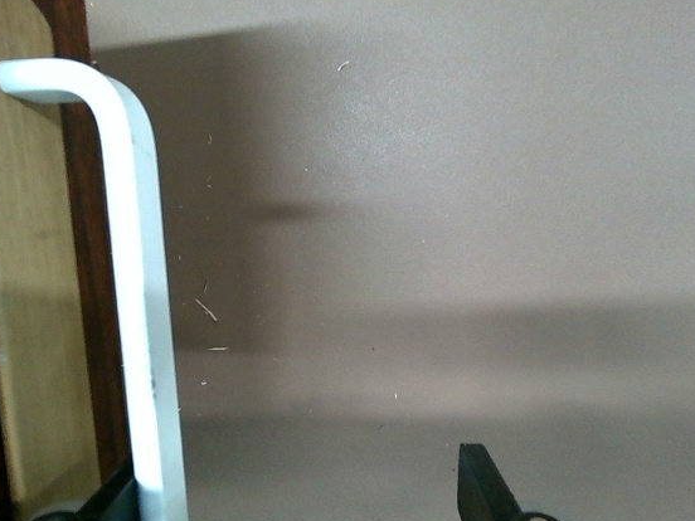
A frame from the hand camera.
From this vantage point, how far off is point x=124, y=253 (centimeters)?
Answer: 11.3 centimeters
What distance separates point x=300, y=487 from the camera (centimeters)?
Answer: 28.0 centimeters
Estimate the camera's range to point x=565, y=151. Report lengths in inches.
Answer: 9.3 inches
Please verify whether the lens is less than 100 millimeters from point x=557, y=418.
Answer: no
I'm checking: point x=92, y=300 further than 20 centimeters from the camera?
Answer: no
